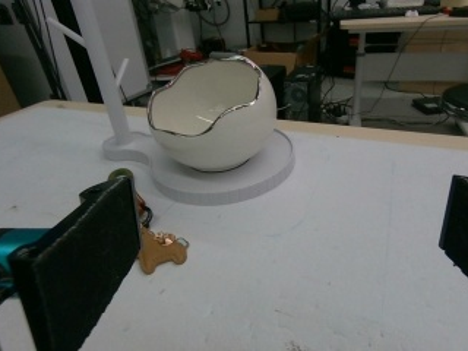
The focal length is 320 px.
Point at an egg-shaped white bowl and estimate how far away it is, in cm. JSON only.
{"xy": [214, 107], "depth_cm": 38.1}
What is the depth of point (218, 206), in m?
0.310
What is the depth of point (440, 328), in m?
0.190
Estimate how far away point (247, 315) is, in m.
0.209
